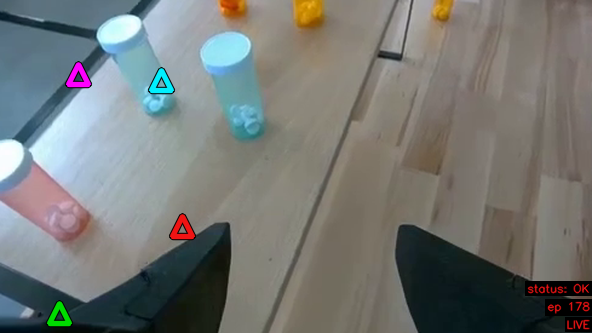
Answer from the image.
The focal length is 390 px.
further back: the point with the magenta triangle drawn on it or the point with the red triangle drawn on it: The point with the magenta triangle drawn on it.
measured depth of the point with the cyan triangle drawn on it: 25.5 cm.
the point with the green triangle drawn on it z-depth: 15.8 cm.
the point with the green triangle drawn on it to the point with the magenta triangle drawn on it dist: 196.2 cm.
